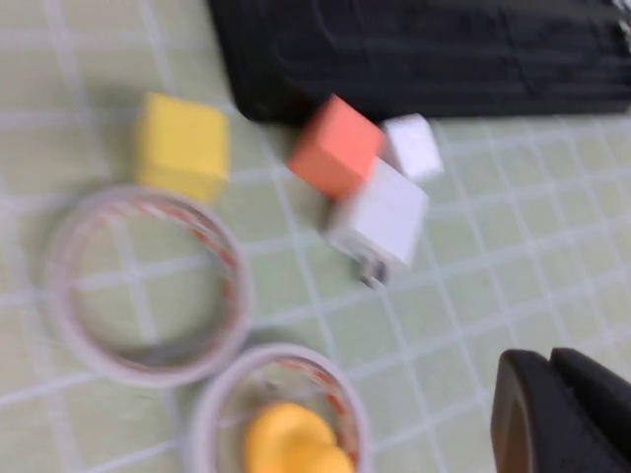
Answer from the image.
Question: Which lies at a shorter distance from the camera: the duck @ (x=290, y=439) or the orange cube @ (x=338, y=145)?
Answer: The duck.

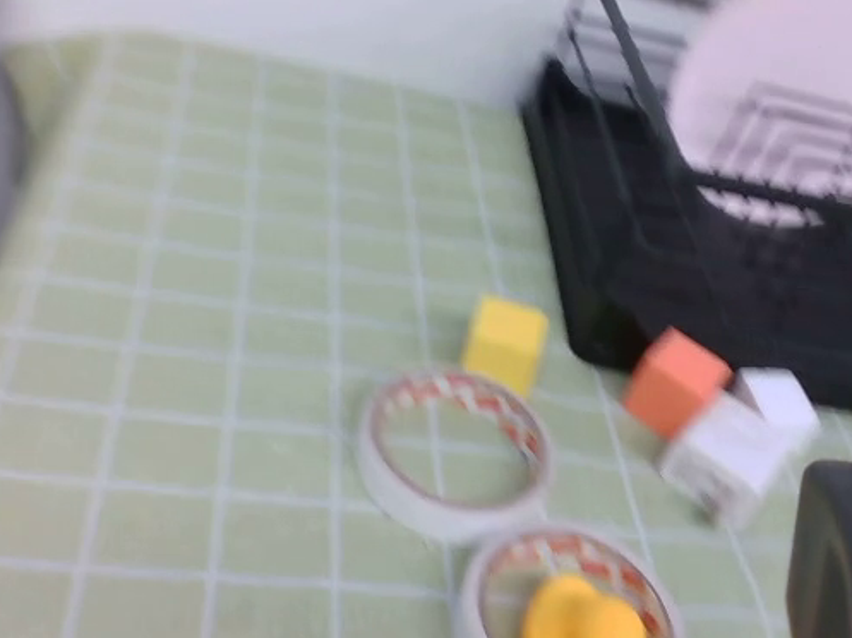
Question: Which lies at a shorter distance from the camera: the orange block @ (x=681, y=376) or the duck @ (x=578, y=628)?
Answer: The duck.

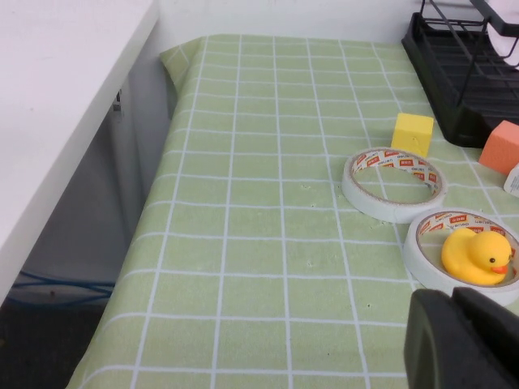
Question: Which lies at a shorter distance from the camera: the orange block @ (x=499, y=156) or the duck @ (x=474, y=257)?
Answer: The duck.

